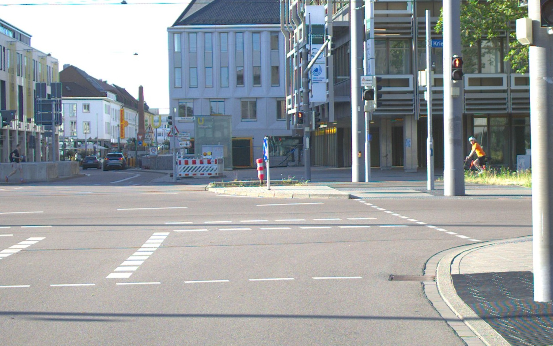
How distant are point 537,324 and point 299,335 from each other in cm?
197

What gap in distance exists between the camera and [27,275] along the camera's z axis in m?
14.0

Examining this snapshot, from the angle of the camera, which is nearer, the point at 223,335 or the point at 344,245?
the point at 223,335

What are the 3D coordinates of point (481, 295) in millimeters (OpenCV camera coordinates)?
(1985, 1177, 12097)

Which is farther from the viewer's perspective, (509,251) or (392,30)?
(392,30)

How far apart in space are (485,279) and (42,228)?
33.6 ft

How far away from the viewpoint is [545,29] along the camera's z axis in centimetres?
6137

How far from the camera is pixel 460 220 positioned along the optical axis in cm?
2268

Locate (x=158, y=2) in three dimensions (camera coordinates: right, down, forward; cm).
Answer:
(-349, -501, 3716)

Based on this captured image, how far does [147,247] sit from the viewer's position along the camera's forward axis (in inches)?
701

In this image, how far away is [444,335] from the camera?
32.0 ft

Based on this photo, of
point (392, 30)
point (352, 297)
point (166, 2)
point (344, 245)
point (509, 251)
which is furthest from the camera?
point (392, 30)

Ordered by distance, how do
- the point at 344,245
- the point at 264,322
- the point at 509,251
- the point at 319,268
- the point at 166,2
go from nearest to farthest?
the point at 264,322 → the point at 319,268 → the point at 509,251 → the point at 344,245 → the point at 166,2

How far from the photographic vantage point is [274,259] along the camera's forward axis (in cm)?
1555

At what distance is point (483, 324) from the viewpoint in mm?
10315

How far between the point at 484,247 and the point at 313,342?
28.0 feet

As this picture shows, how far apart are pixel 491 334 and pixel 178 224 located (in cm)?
1292

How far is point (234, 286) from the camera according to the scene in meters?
13.0

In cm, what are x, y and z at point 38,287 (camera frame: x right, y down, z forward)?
(-244, 116, 1288)

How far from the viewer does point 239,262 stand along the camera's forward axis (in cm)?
1540

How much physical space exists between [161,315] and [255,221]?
1189 cm

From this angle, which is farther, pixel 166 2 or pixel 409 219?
pixel 166 2

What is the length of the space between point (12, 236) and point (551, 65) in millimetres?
51909
